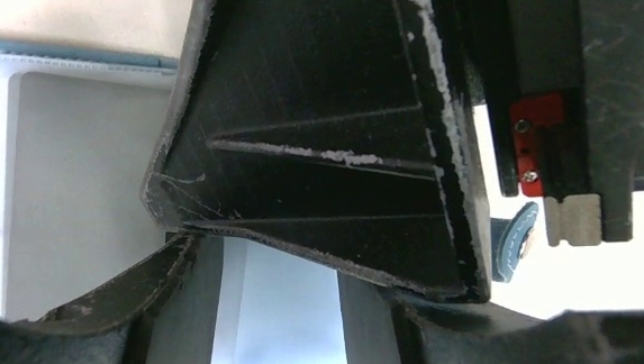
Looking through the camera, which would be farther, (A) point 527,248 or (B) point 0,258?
(A) point 527,248

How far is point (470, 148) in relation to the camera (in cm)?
6.7

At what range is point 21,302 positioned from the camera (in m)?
0.146

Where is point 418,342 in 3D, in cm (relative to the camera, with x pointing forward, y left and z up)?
(6.4, -1.2, -2.0)

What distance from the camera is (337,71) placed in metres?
0.073

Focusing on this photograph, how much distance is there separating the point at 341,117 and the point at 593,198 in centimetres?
3.6

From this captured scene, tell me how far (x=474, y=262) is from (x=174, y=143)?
6.1 cm

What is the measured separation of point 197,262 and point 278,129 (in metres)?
0.037

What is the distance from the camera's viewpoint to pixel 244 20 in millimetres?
74

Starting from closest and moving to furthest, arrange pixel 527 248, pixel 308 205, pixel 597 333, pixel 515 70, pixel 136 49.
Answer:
1. pixel 597 333
2. pixel 515 70
3. pixel 308 205
4. pixel 136 49
5. pixel 527 248

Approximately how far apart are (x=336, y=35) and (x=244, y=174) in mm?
36

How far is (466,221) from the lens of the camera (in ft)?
0.233

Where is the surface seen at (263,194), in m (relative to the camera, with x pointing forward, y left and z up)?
(0.095, 0.012, -0.002)

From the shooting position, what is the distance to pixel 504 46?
0.060 metres

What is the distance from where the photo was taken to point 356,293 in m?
0.108

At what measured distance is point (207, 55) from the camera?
79 millimetres

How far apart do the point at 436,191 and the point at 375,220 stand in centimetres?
1.2

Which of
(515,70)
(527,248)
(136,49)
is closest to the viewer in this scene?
(515,70)

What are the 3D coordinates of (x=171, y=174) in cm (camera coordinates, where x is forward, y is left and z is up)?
(10.4, 3.3, 0.2)

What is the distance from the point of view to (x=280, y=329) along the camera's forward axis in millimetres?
161

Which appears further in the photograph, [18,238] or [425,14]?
[18,238]

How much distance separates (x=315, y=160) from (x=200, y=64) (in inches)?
1.01

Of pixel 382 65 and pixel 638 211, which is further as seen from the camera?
pixel 638 211
